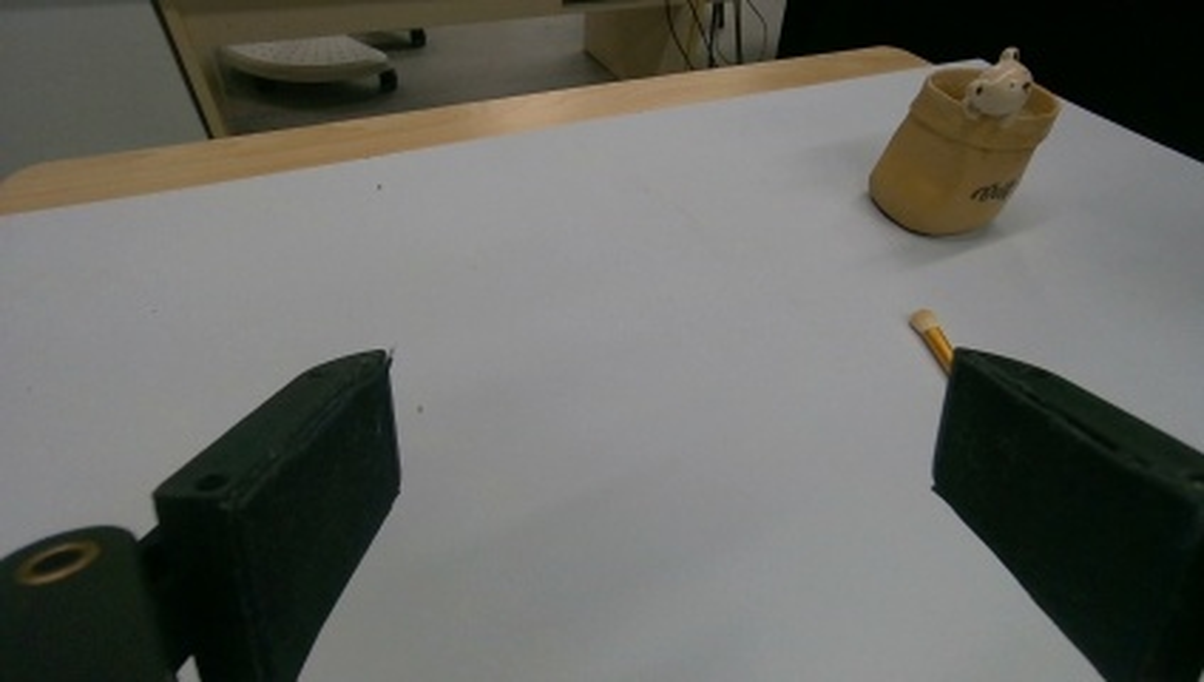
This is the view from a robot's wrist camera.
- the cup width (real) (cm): 7.3
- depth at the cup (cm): 34.6
